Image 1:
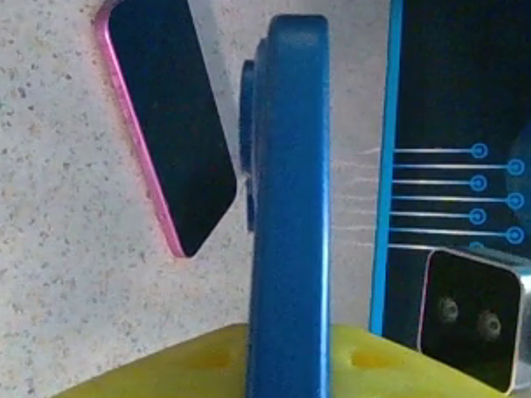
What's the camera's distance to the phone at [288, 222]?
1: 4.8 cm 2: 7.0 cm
2
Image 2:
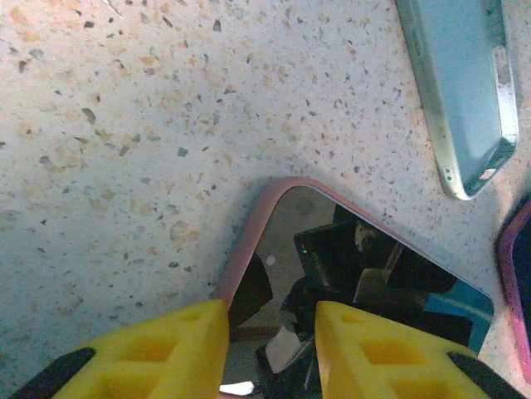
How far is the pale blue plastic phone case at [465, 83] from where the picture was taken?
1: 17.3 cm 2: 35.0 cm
1
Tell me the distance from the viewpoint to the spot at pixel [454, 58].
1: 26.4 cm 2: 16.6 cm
2
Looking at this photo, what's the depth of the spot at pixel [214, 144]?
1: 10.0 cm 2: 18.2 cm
1
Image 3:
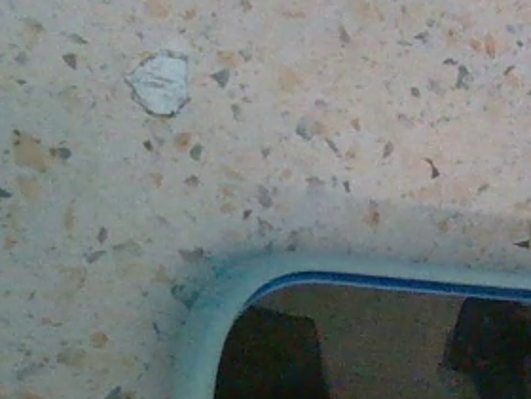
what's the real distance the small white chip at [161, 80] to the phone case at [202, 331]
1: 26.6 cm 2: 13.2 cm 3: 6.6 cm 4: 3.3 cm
4
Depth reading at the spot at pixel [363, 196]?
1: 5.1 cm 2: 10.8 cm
2
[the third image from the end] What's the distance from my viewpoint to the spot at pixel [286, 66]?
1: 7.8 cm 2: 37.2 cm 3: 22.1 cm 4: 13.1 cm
1
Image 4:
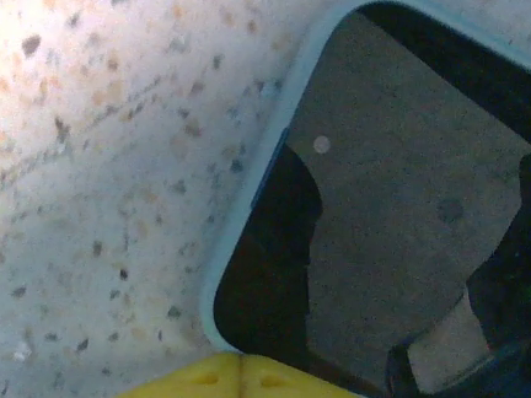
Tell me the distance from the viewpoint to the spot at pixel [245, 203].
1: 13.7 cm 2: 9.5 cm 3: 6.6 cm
2
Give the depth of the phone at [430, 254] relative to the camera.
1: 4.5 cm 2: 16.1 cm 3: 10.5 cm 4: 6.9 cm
3
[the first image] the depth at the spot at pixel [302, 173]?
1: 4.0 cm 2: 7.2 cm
2
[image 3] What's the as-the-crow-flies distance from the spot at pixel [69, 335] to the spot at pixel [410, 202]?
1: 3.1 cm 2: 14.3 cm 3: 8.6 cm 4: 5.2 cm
4
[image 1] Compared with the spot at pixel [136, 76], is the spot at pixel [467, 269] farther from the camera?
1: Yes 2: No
2
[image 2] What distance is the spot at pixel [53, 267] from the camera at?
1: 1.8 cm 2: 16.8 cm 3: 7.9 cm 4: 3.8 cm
3
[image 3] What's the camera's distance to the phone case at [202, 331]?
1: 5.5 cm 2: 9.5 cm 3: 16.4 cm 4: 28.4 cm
2
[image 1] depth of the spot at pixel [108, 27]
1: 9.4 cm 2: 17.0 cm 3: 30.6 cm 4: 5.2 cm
3
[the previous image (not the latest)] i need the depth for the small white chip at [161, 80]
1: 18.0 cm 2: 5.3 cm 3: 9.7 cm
3
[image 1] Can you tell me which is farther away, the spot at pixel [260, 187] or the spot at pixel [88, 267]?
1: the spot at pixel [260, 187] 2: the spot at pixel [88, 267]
2
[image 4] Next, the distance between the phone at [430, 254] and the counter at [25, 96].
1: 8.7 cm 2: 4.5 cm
1
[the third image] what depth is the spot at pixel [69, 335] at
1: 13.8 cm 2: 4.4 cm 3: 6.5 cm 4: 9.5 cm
4
